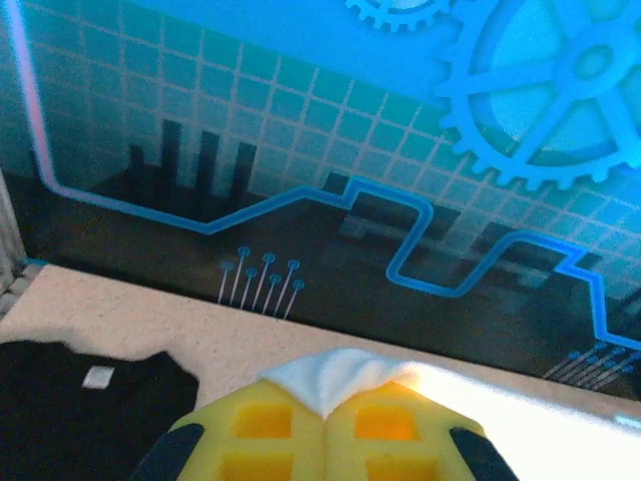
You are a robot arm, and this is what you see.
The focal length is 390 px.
- In three-dimensional space, how far apart are pixel (x=100, y=356) and pixel (x=355, y=99) in inches?
= 17.7
- how far pixel (x=559, y=316) from pixel (x=546, y=72)
(in inches)
= 15.7
- How far does the camera sit from pixel (x=355, y=99) in inches?
= 15.7
